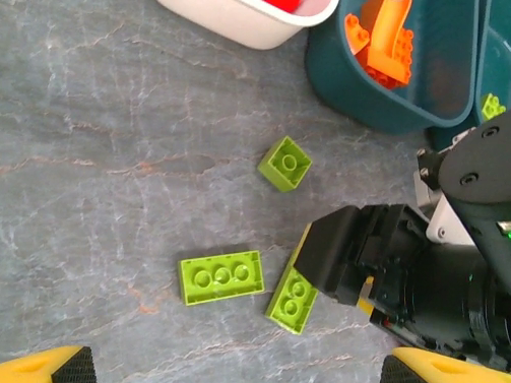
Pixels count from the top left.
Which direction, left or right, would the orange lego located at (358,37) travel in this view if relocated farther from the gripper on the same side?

Right

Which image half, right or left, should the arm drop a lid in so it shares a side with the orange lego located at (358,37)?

Right

